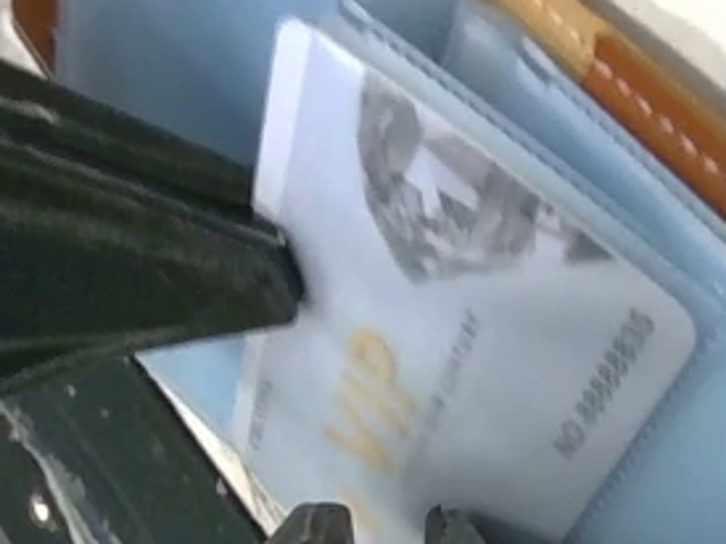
> What's the depth of the spot at pixel <563, 223> in this frame?
1) 56 millimetres
2) 113 millimetres
2
> What's the depth of the spot at pixel <421, 167> in this frame?
1) 29 millimetres
2) 123 millimetres
3) 255 millimetres
4) 60 millimetres
2
> What's the camera's distance to the spot at pixel <624, 521>?
1) 67 millimetres
2) 364 millimetres
3) 207 millimetres
4) 118 millimetres
4
> hey which is further back, the spot at pixel <286, 352> or the spot at pixel <632, 112>
1) the spot at pixel <632, 112>
2) the spot at pixel <286, 352>
2
> Is the spot at pixel <518, 38> more than 60 millimetres from where the picture was taken?
1) Yes
2) No
1
> Calculate the distance from the spot at pixel <518, 38> to the spot at pixel <326, 91>.
1) 108 millimetres
2) 22 millimetres
3) 38 millimetres
4) 64 millimetres
2
> What's the depth of the spot at pixel <326, 91> in this frame?
1) 73 millimetres
2) 127 millimetres
2
